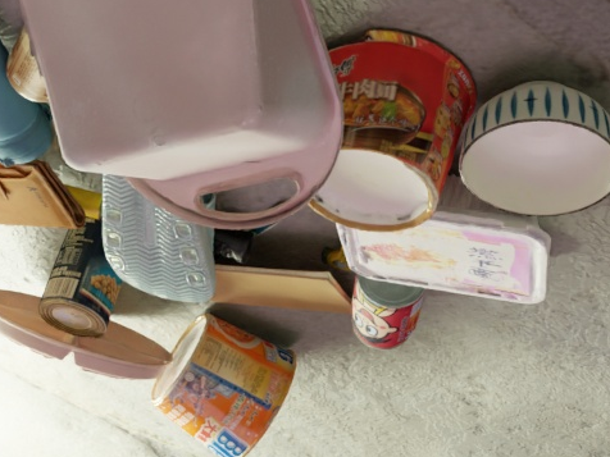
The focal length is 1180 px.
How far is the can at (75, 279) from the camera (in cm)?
122.9
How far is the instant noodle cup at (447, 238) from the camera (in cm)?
100.2
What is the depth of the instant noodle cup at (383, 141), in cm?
91.7
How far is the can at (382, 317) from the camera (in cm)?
114.6
